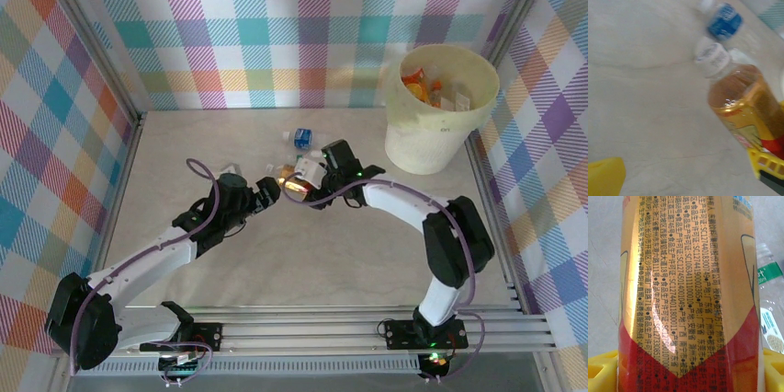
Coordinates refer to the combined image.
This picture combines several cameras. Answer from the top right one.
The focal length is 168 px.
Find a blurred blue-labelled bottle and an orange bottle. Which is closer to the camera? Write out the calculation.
Blurred blue-labelled bottle: at (725, 21), depth ≈ 32.5 cm
Orange bottle: at (747, 102), depth ≈ 15.4 cm
Comparison: 15.4 < 32.5
Closer: orange bottle
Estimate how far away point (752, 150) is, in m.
0.20
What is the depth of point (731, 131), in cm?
19.1
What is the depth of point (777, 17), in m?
0.53
